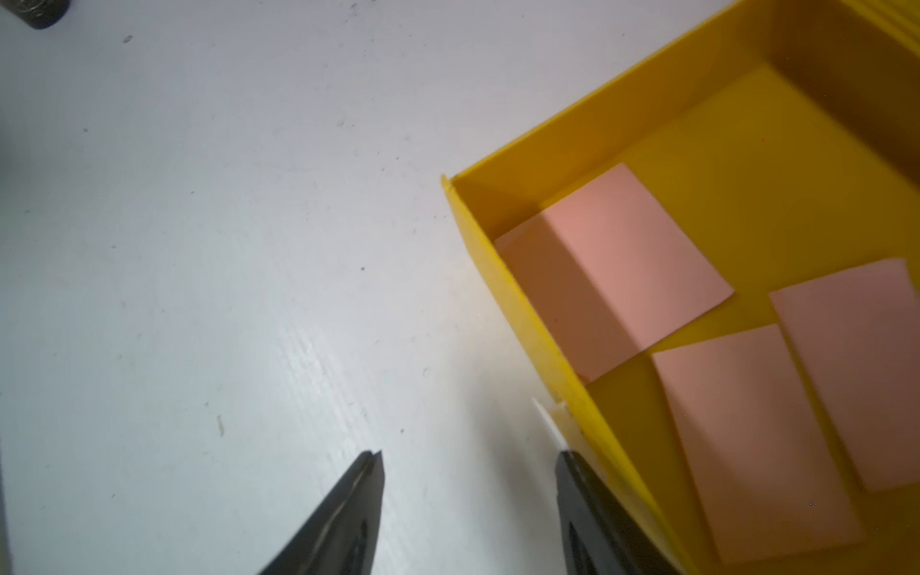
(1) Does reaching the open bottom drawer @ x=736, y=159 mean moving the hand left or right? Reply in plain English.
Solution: From what I can see, right.
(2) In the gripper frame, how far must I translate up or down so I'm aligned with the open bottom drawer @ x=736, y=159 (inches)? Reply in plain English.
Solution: Nudge it 2.7 in up.
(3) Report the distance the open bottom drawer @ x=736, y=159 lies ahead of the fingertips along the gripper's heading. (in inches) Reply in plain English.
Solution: It's 4.3 in.
